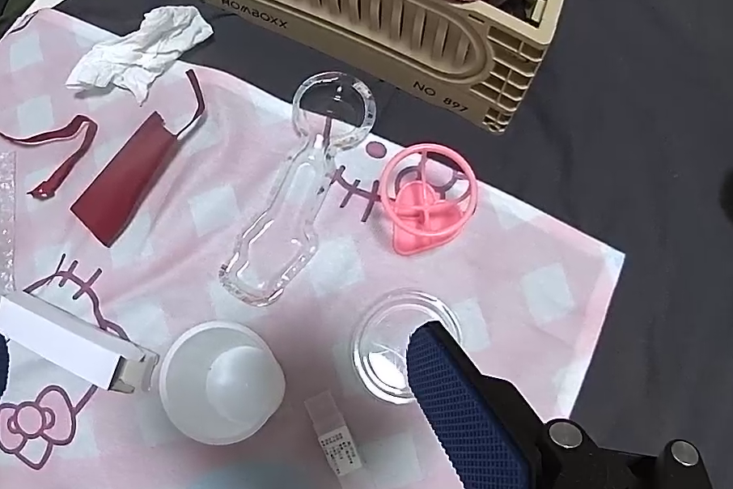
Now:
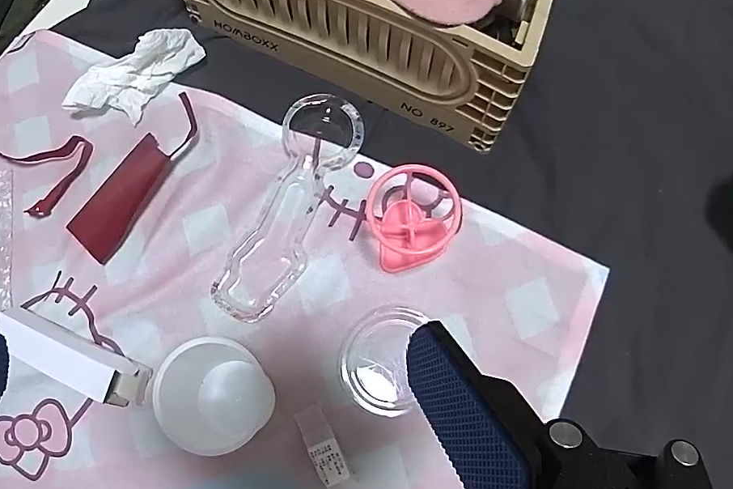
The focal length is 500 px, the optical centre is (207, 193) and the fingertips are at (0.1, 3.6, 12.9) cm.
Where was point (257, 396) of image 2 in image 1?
[267, 382]
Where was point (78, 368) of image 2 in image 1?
[82, 354]
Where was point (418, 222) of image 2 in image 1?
[432, 203]
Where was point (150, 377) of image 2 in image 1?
[156, 363]
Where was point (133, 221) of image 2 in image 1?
[139, 202]
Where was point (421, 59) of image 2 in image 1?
[435, 36]
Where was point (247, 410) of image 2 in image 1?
[256, 397]
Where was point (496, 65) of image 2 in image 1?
[513, 42]
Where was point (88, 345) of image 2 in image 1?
[93, 330]
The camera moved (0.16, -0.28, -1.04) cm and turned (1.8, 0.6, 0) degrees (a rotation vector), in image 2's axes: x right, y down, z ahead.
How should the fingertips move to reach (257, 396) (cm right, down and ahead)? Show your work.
In image 1: (267, 382)
Lens distortion: small
Corrected for the turn = (267, 382) rotated by (-1.8, -0.6, 0) degrees = (262, 400)
Parallax in x = 262 - 257 = 5 px, too small to triangulate
Depth: about 25.8 cm
Right of the camera: about 2.8 cm
Down from the camera: about 11.2 cm
Offset = (right, down, depth) - fingertips = (2.8, 11.2, 25.8) - (0.1, 3.6, 12.9) = (2.7, 7.6, 12.9) cm
Between the fingers? no
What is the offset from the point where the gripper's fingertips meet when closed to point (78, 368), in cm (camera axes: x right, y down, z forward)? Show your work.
In image 1: (82, 354)
Lens distortion: too large to triangulate
Depth: about 32.2 cm
Right of the camera: about -8.9 cm
Down from the camera: about 12.1 cm
Offset = (right, down, depth) - fingertips = (-8.9, 12.1, 32.2) - (0.1, 3.6, 12.9) = (-9.0, 8.5, 19.3) cm
Between the fingers? no
